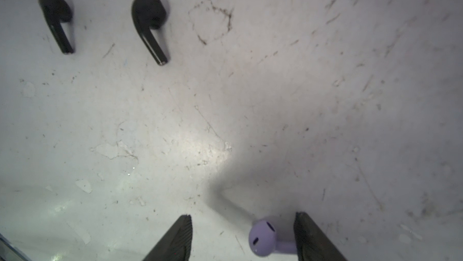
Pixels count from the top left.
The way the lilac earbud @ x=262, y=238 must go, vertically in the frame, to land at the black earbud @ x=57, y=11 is up.
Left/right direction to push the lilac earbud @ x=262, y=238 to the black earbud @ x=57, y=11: left.
